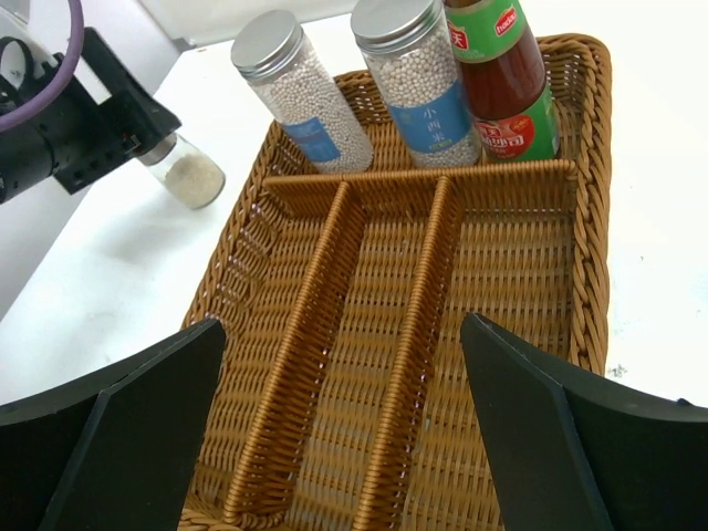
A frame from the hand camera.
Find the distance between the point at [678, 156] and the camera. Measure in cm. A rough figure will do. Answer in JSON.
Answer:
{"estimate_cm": 31}
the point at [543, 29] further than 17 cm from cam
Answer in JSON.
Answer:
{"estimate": true}
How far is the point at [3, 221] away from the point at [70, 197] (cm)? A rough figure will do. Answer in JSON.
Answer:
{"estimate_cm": 10}
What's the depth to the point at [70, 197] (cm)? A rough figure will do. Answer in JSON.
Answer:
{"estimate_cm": 71}
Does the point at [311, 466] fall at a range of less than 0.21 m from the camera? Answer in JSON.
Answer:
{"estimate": false}
